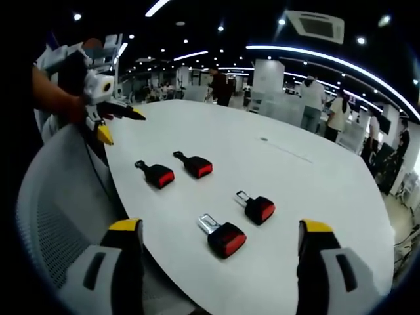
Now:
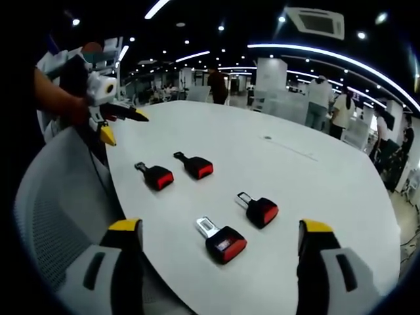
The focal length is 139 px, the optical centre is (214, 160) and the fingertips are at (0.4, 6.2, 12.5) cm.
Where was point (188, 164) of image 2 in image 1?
[187, 163]
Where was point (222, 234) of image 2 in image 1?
[223, 230]
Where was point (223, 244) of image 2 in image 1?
[224, 239]
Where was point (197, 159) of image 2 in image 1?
[196, 158]
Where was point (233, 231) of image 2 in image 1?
[233, 227]
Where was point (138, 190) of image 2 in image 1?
[139, 188]
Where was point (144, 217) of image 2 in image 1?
[144, 216]
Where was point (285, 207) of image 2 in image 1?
[281, 206]
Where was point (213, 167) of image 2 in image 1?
[212, 166]
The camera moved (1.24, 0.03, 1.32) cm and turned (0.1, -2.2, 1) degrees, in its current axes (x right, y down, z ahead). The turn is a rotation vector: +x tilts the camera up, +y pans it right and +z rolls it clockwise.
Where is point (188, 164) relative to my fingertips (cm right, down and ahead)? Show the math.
Match in image 1: (187, 163)
Lens distortion: small
Without the rotation = (187, 163) rotated by (-0.1, 2.2, -1) degrees = (193, 164)
Shift in x = 193 − 188 = 5 px, too small to triangulate
Depth by eye ≈ 34.9 cm
Right of the camera ≈ -6.8 cm
Down from the camera ≈ 0.9 cm
From the fingertips = (right, down, depth) − fingertips = (-6.8, 0.9, 34.9) − (0.4, 6.2, 12.5) = (-7.2, -5.3, 22.4) cm
Between the fingers? no
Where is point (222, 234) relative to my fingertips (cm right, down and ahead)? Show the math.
Match in image 1: (223, 230)
Lens distortion: small
Without the rotation = (223, 230) rotated by (-0.1, 2.2, -1) degrees = (230, 230)
Shift in x = 230 − 222 = 8 px, too small to triangulate
Depth by eye ≈ 18.4 cm
Right of the camera ≈ 1.1 cm
Down from the camera ≈ 10.9 cm
From the fingertips = (right, down, depth) − fingertips = (1.1, 10.9, 18.4) − (0.4, 6.2, 12.5) = (0.7, 4.7, 5.9) cm
Between the fingers? no
